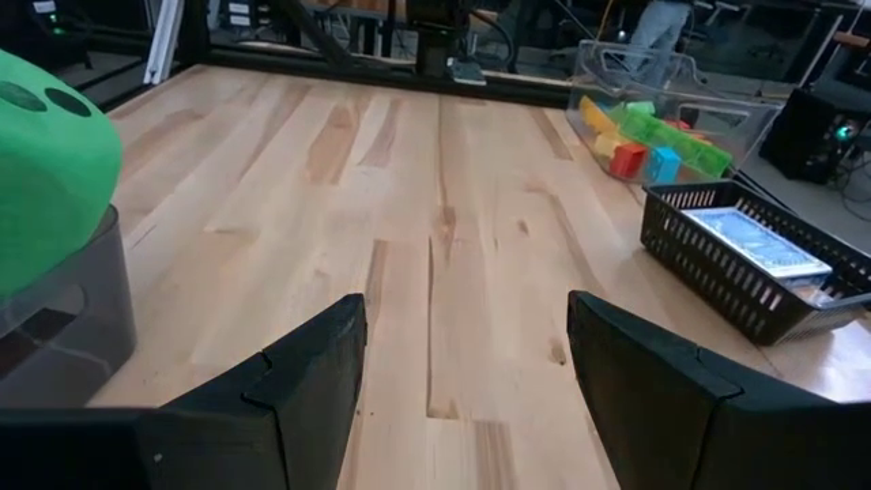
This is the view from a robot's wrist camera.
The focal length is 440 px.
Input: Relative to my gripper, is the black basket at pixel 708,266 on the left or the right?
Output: right
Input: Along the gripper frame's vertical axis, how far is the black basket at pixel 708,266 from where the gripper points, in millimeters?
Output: down: 80 millimeters
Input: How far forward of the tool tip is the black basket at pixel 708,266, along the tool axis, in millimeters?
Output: approximately 210 millimeters
